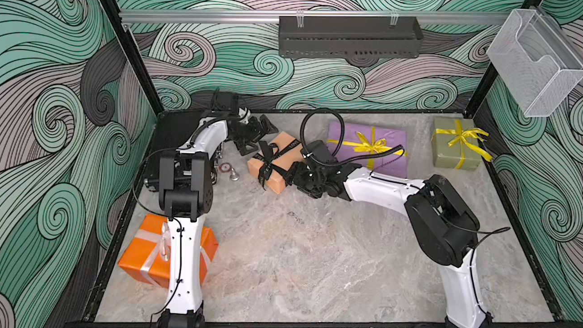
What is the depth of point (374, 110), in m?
1.278
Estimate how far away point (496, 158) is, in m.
1.130
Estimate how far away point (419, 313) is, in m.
0.799
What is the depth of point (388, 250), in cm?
90.0
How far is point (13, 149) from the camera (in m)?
0.643
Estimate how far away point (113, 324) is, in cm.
79.1
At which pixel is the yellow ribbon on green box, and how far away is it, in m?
(464, 137), 1.062 m
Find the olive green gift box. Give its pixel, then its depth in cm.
(455, 142), 105.4 cm
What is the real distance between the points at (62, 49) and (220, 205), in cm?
56.7
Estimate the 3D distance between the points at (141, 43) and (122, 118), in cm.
24.8
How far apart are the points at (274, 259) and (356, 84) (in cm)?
67.9
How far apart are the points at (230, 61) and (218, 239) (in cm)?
58.3
